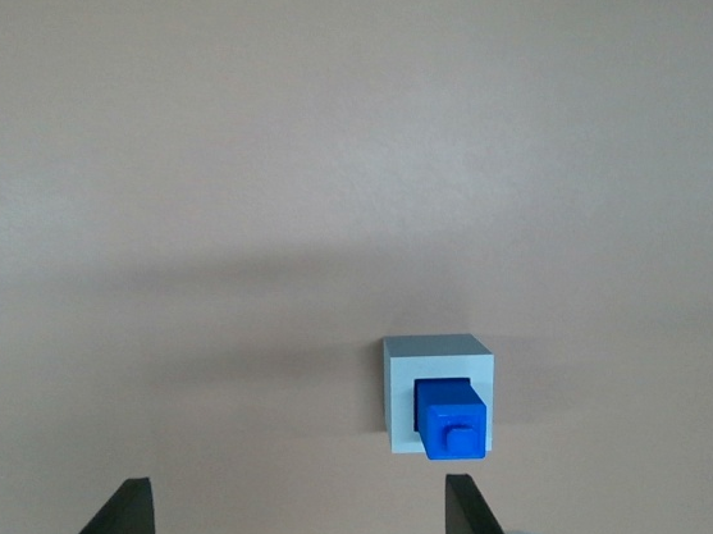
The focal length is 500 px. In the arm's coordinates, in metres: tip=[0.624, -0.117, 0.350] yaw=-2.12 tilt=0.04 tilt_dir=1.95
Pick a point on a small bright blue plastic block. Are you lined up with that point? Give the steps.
Small bright blue plastic block: at (449, 416)
Going straight down, the gripper lands at: (335, 299)
Gap right in the picture ≈ 0.090 m
Gap up in the picture ≈ -0.071 m
Picture right, in the arm's axes = (cos(yaw), sin(yaw)) = (cos(-2.12), sin(-2.12)) = (-0.522, -0.853)
Picture up, in the arm's axes = (-sin(yaw), cos(yaw)) = (0.853, -0.522)
Move = gap right × picture right + gap up × picture up = 0.090 × (-0.522, -0.853) + (-0.071) × (0.853, -0.522) = (-0.108, -0.040) m
New position = tip + move = (0.624, -0.117) + (-0.108, -0.040) = (0.516, -0.157) m
Distance to move = √((-0.108)² + (-0.040)²) = 0.115 m
Lined up (within 0.02 m)? 0.115 ≥ 0.02, so no
